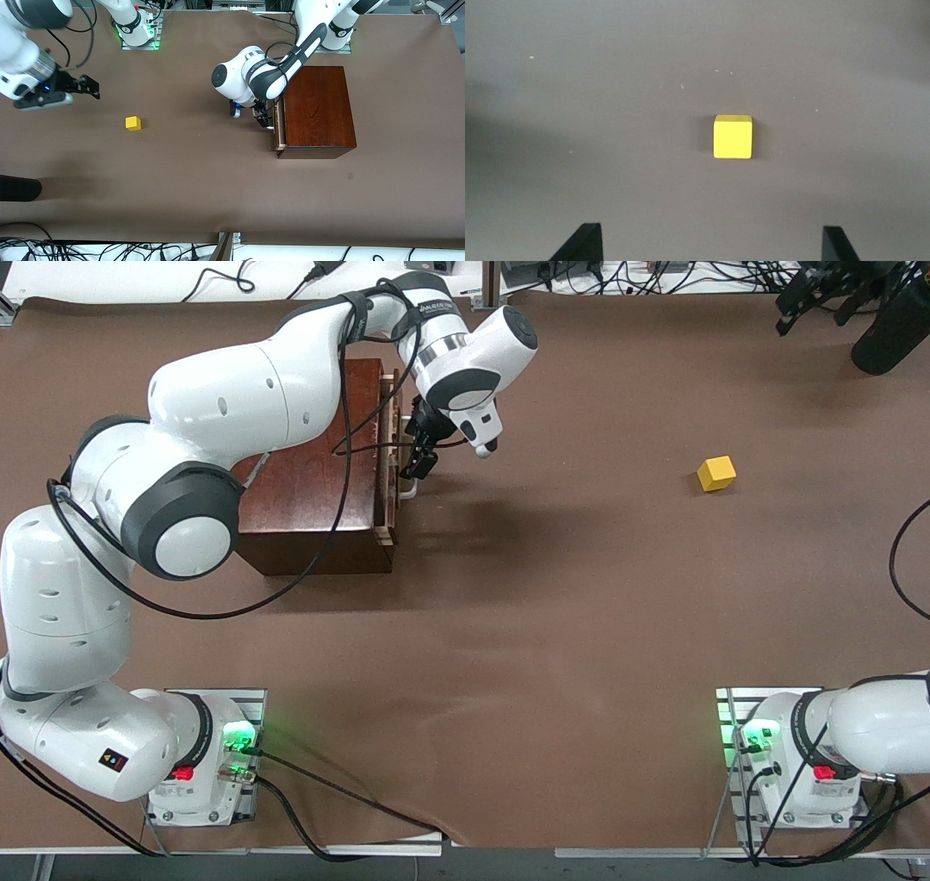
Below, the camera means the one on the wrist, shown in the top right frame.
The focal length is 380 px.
Within 2 inches, is the end effector aimed at the yellow block at (733, 136)? Yes.
Along the tool's pointing axis, how far past the tip is the yellow block at (733, 136)? Round it. Say it as you would aloud. Thirteen inches.
